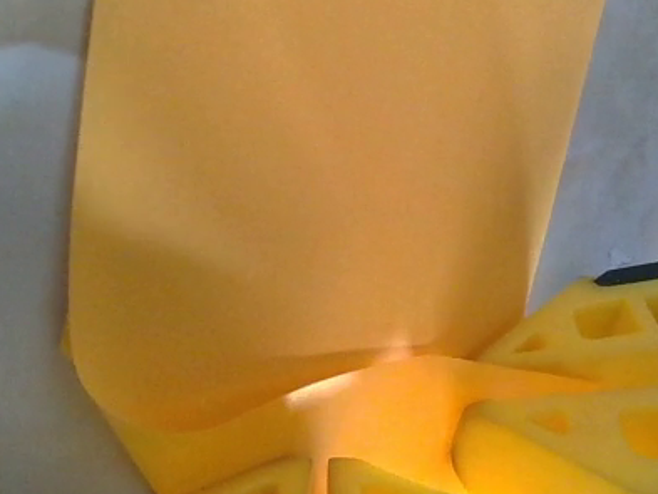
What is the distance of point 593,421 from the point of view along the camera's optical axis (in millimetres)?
99

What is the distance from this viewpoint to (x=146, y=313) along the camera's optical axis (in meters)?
0.069

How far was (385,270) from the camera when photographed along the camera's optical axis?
97 millimetres

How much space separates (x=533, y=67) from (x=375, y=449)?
7.0 cm

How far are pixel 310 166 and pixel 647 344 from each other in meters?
0.070

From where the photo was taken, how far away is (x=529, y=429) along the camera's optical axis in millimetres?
101

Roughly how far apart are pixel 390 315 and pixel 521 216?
39 millimetres

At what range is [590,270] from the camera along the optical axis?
157 mm

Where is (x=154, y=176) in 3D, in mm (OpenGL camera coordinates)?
(-18, 7, -66)

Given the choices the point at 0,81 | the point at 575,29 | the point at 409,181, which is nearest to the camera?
the point at 0,81

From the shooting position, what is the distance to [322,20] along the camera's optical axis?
0.077 m

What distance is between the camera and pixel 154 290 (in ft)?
0.226

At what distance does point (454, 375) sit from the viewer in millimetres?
112

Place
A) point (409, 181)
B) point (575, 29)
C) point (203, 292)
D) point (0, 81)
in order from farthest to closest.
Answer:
1. point (575, 29)
2. point (409, 181)
3. point (203, 292)
4. point (0, 81)

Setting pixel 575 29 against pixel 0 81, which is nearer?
pixel 0 81

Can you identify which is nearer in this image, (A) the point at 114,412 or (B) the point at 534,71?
(A) the point at 114,412

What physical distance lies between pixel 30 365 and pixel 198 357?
19 mm

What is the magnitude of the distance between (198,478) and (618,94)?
119 millimetres

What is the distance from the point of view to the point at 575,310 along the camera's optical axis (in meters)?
0.126

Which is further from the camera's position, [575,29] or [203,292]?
[575,29]

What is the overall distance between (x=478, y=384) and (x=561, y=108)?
5.5cm

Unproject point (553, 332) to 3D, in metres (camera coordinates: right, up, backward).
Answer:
(0.041, -0.016, -0.122)

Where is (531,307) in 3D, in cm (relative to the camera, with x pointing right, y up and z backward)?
(4.2, -1.3, -13.8)
